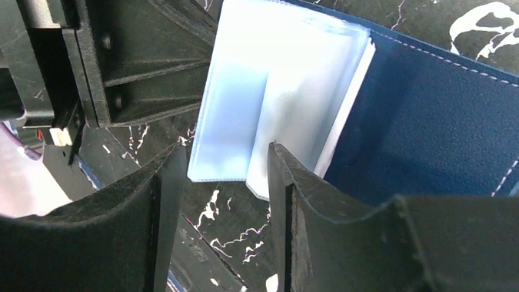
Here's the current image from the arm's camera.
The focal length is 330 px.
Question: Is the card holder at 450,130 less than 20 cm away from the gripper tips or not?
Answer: Yep

